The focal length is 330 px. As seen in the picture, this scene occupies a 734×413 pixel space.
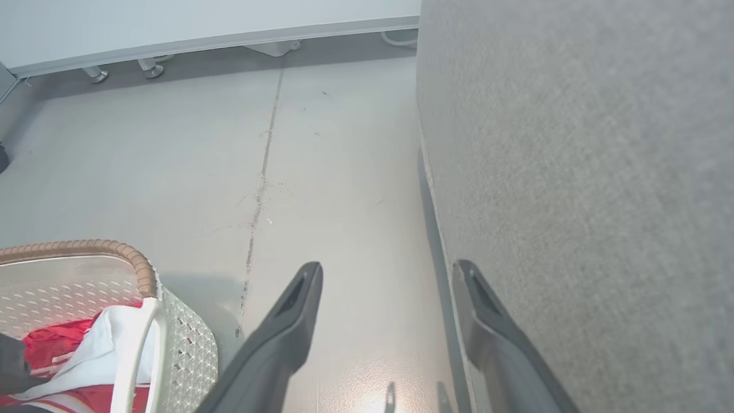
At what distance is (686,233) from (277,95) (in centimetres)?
58.9

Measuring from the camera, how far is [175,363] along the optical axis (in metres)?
0.233

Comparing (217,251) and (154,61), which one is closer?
(217,251)

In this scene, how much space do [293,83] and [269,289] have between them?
0.375 m

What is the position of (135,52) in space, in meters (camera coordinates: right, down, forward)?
(-0.392, -0.261, 0.565)

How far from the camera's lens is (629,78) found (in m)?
0.078

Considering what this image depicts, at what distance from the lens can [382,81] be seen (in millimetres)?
571

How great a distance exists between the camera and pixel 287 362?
0.075 metres

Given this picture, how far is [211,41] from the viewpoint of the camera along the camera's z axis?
56.2cm

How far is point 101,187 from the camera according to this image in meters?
0.491

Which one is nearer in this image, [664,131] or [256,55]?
[664,131]

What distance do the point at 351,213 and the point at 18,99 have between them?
2.172 feet

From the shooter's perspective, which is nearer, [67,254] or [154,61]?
[67,254]

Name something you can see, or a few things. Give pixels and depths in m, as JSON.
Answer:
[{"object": "seat", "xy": [623, 176], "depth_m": 0.080}, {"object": "pale partition panel", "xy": [189, 9], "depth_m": 0.517}, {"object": "basket", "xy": [90, 248], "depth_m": 0.241}]

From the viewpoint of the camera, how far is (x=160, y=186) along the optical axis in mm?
480

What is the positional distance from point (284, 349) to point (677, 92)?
103mm

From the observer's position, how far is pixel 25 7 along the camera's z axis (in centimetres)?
48.5

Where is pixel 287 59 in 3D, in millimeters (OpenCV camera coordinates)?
(-151, -278, 632)
